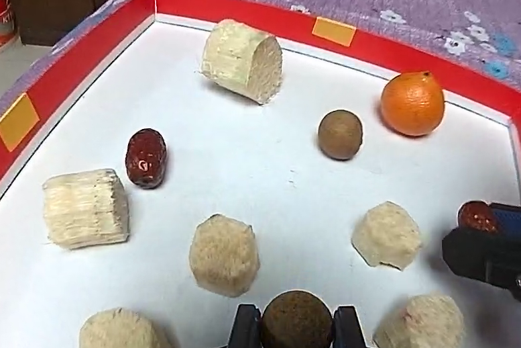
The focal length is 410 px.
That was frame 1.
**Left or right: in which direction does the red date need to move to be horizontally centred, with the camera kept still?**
right

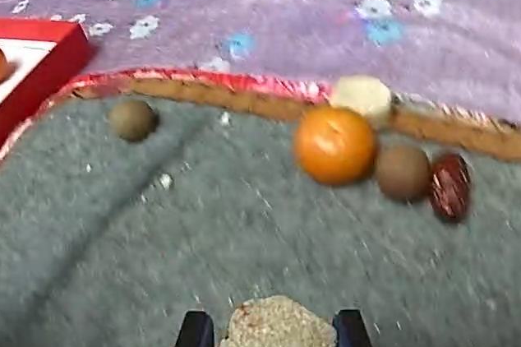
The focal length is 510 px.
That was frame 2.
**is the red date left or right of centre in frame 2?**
right

